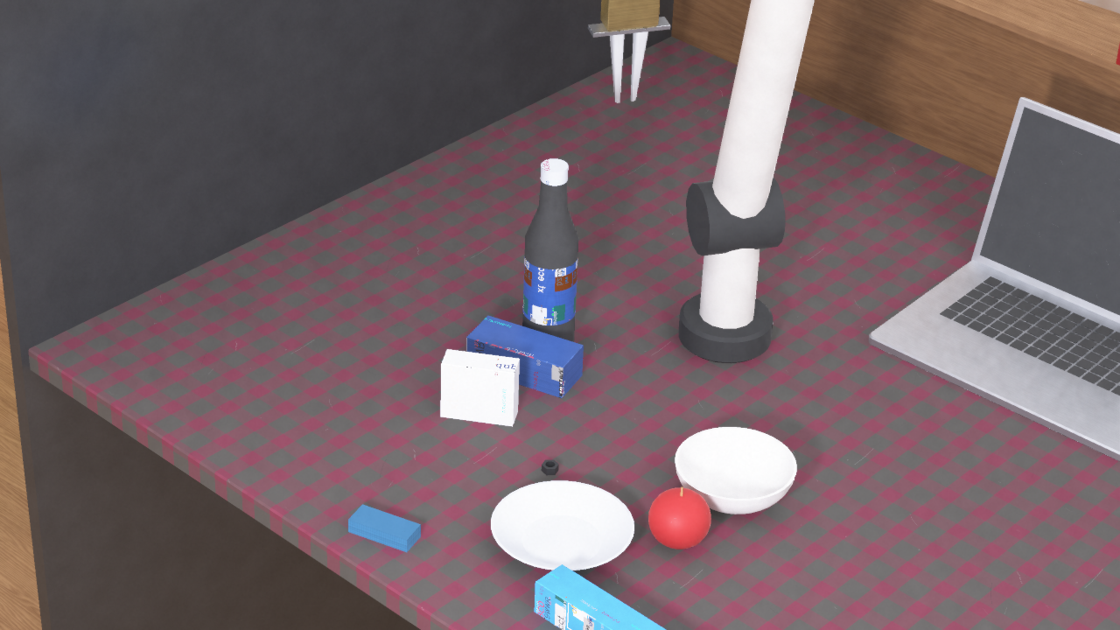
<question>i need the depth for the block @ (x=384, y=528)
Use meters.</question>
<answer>2.44 m</answer>
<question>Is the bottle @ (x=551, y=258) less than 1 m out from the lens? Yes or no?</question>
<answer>no</answer>
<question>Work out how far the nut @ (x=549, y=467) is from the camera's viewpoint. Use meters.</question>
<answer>2.55 m</answer>
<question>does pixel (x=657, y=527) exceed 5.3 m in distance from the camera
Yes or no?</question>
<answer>no</answer>
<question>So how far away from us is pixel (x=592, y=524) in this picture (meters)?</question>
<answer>2.47 m</answer>
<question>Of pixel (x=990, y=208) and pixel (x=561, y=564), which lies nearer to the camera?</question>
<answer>pixel (x=561, y=564)</answer>
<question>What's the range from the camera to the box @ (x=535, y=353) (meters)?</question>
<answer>2.66 m</answer>
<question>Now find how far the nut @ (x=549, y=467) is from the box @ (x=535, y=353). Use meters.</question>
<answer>0.17 m</answer>
